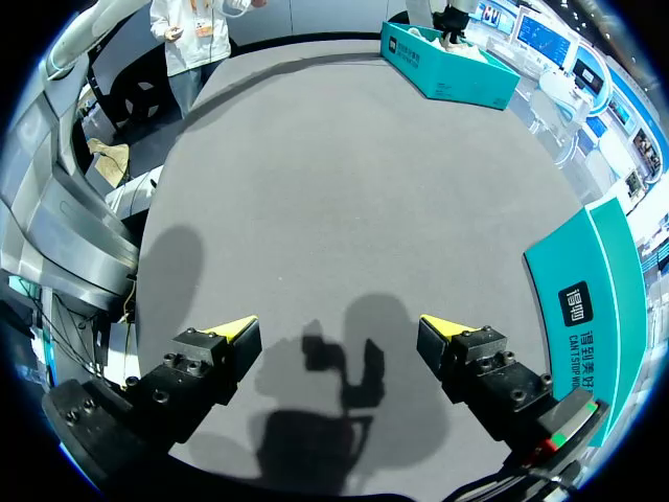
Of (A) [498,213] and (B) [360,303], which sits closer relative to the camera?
(B) [360,303]

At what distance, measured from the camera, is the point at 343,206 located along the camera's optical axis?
0.292 meters

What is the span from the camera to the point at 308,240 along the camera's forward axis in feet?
0.894

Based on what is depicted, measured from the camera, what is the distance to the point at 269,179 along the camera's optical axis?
31.5 centimetres

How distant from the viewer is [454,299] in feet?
0.779

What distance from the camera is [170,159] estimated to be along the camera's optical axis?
35.3 cm

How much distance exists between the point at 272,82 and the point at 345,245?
0.516 m

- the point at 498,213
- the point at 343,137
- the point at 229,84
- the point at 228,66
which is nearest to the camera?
the point at 498,213

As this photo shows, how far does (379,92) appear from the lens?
0.430m

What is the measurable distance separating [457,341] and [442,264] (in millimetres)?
203

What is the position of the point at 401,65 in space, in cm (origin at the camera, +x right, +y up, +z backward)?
(18.2, 50.7, -47.3)

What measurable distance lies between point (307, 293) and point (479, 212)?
0.897ft

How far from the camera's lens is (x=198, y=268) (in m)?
0.255

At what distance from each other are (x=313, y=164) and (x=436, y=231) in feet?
0.674

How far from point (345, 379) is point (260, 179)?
0.966ft

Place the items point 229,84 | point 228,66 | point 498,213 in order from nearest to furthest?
point 498,213, point 229,84, point 228,66

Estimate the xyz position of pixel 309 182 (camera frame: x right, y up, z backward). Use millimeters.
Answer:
(-42, 84, -310)

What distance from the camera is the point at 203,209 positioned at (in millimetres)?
294

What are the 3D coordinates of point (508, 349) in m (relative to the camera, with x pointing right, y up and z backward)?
(0.224, -0.144, -0.202)

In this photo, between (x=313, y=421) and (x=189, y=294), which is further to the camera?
(x=189, y=294)

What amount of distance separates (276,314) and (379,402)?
153 millimetres

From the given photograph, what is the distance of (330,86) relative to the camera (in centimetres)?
44.3

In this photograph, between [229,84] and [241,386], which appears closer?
[241,386]
